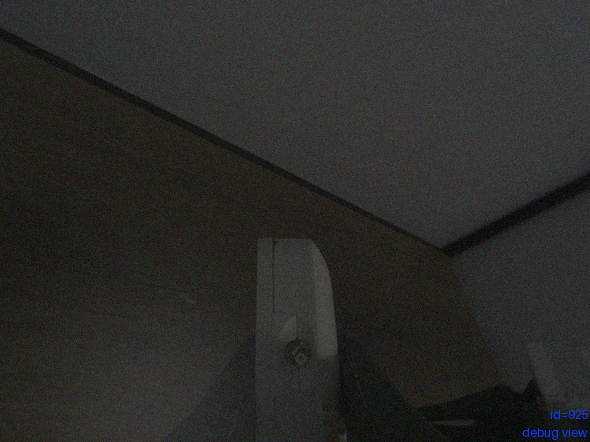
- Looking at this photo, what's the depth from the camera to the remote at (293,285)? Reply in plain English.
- The range from the camera to the remote at (293,285) is 7.5 cm.
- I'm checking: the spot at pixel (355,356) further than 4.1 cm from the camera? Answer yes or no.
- yes
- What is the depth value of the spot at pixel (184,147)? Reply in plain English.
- By my estimate, the spot at pixel (184,147) is 45.4 cm from the camera.
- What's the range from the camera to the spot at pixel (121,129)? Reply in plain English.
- The camera is separated from the spot at pixel (121,129) by 39.7 cm.
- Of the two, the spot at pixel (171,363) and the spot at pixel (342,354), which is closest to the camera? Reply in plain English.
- For the spot at pixel (171,363) versus the spot at pixel (342,354), closer to the camera is the spot at pixel (342,354).
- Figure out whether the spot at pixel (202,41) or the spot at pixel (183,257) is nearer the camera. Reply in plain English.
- In the depth comparison of the spot at pixel (183,257) and the spot at pixel (202,41), the closer one is the spot at pixel (183,257).
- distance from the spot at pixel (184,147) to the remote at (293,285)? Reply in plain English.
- Measured in 3D, the distance from the spot at pixel (184,147) to the remote at (293,285) is 41.9 cm.
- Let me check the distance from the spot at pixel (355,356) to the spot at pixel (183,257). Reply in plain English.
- The spot at pixel (355,356) and the spot at pixel (183,257) sit about 31.5 cm from each other.
